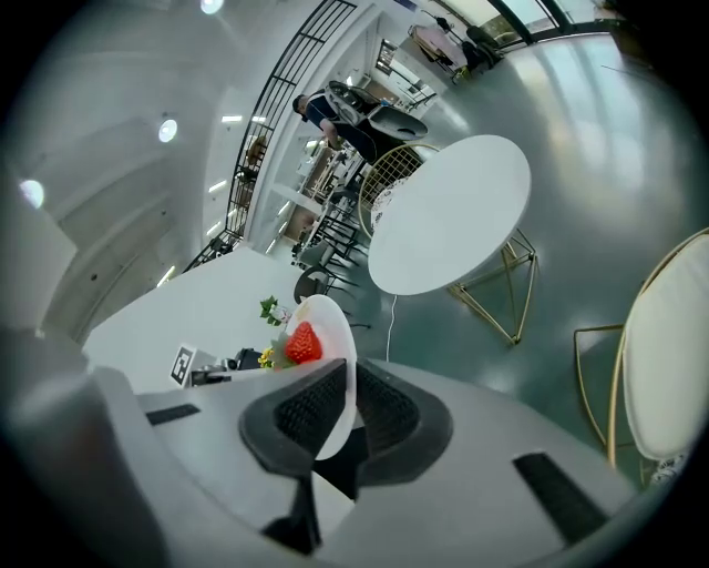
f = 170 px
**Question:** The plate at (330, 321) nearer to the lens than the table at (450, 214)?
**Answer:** yes

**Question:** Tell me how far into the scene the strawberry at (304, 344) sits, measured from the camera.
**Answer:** 14 cm, roughly.

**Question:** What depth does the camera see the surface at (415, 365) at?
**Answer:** It's roughly 93 cm from the lens.

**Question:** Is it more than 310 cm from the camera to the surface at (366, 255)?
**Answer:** no

